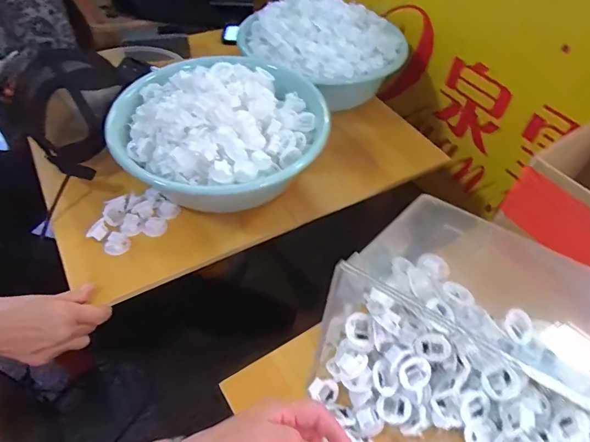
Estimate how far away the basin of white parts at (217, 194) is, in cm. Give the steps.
Opposite edges: (104, 134), (329, 134)
True size: about 32.7 cm
Size in pixels = 329 - 104 = 225 px
Focal length: about 420 px
Distance = focal length * true size / size in pixels = 420 * 32.7 / 225 = 61.0 cm
